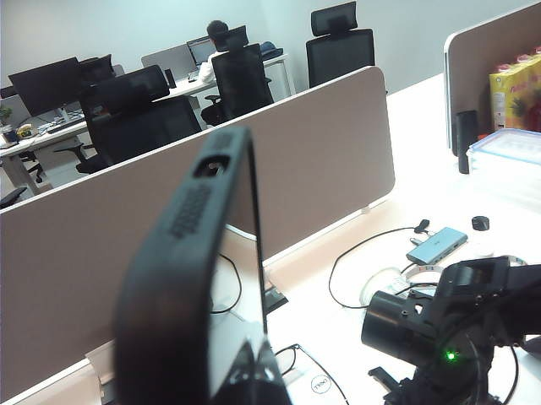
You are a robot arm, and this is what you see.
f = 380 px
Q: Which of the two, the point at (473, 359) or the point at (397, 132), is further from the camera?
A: The point at (397, 132).
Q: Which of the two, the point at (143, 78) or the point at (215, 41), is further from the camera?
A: The point at (215, 41).
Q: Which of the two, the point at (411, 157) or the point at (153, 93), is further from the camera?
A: The point at (153, 93).
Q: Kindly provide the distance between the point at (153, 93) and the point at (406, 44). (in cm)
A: 208 centimeters.
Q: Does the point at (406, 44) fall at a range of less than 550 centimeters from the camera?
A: Yes.
